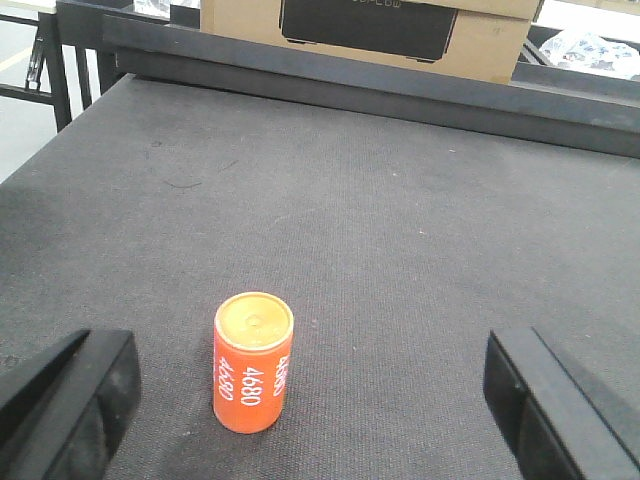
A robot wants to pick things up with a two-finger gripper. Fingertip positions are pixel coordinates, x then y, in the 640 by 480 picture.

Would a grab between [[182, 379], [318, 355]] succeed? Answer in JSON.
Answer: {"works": true}

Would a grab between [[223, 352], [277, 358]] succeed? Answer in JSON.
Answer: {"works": false, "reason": "too_narrow"}

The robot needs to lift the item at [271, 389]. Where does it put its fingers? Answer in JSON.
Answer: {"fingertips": [[195, 350], [304, 359]]}

